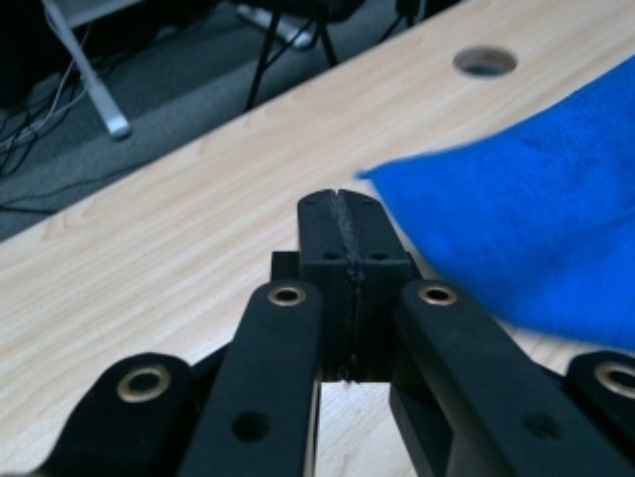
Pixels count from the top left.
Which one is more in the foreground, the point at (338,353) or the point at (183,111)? point at (338,353)
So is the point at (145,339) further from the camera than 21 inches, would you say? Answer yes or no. no
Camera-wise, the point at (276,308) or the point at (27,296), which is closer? point at (276,308)
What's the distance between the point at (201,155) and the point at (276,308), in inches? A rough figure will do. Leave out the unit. 11
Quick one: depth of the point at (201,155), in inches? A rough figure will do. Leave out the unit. 13
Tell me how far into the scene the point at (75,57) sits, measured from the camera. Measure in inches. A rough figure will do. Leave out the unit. 61
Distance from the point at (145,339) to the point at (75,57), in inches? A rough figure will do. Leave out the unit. 67
